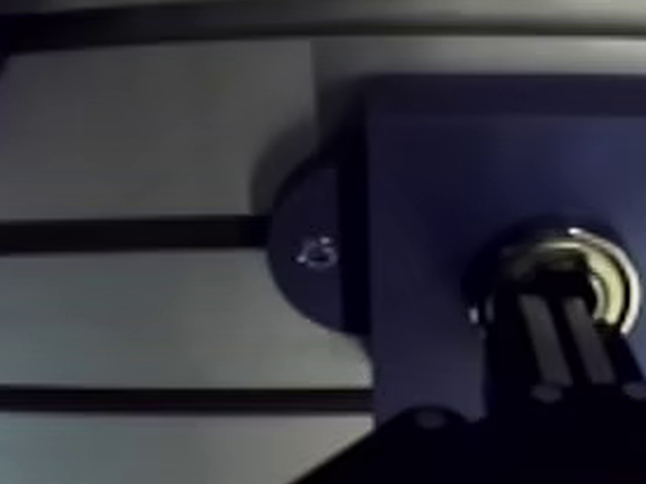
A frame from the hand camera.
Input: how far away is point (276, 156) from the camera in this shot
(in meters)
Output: 0.195 meters
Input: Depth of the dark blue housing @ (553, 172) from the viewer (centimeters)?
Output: 16.8 centimeters
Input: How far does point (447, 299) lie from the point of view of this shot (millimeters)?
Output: 182 millimeters
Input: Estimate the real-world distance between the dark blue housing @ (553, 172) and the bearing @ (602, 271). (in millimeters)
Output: 22 millimeters
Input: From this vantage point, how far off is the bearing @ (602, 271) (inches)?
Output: 6.7 inches
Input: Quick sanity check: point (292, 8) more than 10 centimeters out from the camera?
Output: yep
